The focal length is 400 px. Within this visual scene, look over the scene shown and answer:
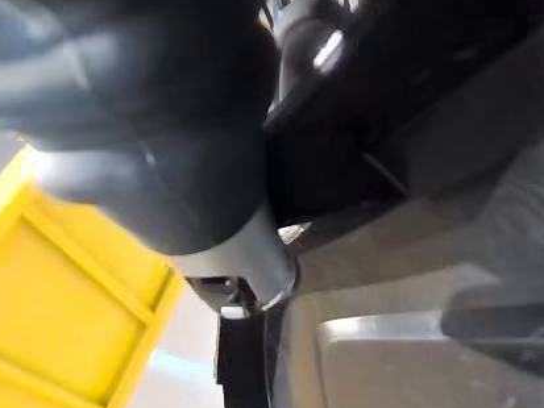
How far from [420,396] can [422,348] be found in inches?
0.50

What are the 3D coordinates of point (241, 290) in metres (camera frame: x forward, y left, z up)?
(0.096, 0.007, -0.020)

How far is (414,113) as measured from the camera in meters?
0.08

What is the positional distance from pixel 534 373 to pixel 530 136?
1.92 inches

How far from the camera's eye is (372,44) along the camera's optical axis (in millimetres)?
68

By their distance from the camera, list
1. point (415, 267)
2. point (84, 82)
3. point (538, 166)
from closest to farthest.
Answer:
point (84, 82) < point (538, 166) < point (415, 267)

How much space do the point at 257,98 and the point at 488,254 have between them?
6.3cm

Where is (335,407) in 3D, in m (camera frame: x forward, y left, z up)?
(0.130, -0.020, -0.064)

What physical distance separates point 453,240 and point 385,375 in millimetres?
44

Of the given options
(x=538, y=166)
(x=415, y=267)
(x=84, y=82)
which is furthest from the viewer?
(x=415, y=267)

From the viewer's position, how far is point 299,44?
0.314 ft

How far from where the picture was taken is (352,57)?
0.07 metres

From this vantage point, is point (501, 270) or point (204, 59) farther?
point (501, 270)

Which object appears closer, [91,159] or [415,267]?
[91,159]

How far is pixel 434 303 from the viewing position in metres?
0.10

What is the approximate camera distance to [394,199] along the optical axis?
3.86 inches

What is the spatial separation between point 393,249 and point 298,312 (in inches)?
1.82

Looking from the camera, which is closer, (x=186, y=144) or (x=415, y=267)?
(x=186, y=144)

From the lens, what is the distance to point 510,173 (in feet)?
0.27

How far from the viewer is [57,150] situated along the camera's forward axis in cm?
6.0

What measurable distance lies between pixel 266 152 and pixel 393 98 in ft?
0.09

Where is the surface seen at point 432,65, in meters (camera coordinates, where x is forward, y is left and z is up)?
(0.070, -0.029, 0.025)

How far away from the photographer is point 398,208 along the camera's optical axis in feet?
0.33
